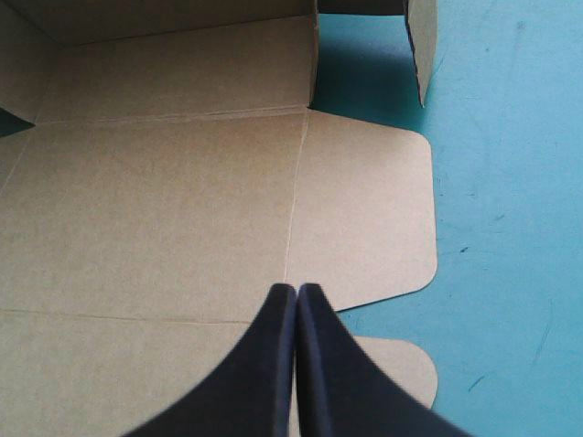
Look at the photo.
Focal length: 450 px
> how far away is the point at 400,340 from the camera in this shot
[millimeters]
~275 millimeters
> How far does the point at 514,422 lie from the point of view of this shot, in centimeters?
~24.4 centimeters
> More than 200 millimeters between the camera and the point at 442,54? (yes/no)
yes
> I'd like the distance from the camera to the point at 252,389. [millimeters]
~73 millimeters
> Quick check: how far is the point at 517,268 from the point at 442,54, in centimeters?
~19.5 centimeters
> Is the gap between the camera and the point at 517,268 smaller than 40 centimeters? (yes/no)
yes
